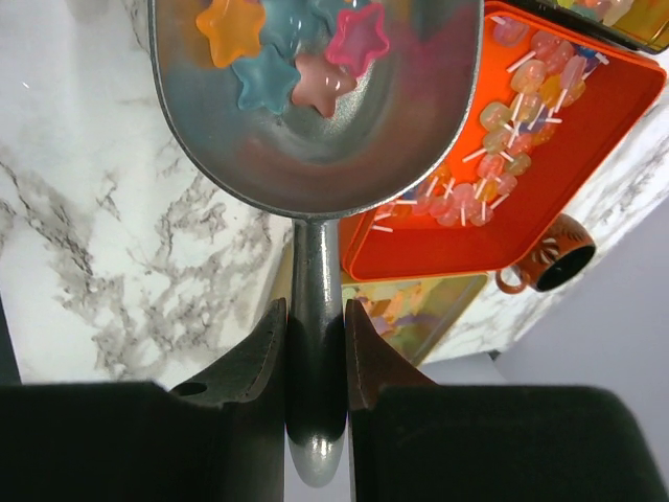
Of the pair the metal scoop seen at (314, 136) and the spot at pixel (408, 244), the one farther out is the spot at pixel (408, 244).
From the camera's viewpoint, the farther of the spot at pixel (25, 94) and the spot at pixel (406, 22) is the spot at pixel (25, 94).
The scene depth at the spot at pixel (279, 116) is 12.5 cm.
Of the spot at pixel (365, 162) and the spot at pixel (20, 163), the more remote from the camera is the spot at pixel (20, 163).
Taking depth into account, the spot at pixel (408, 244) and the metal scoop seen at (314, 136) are 22.7 cm apart.
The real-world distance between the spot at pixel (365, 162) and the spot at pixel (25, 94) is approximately 17.1 cm.
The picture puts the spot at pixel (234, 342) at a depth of 39.6 cm.
